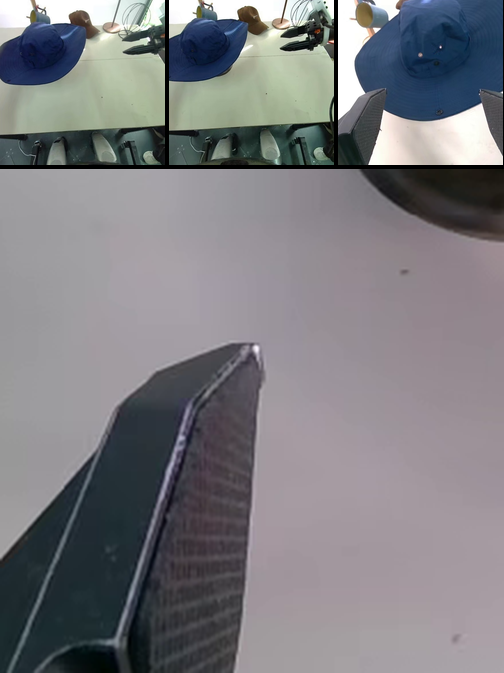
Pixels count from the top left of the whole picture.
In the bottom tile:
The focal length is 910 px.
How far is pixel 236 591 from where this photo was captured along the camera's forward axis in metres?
0.09

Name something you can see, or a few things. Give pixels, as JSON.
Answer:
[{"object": "tabletop", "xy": [383, 577]}]

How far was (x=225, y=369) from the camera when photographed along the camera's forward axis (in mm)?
87

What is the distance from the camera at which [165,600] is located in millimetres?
68

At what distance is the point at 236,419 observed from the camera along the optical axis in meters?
0.09

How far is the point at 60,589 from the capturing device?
6.6 cm

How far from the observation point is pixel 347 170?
346 mm

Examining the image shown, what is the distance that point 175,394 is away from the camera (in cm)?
8.2
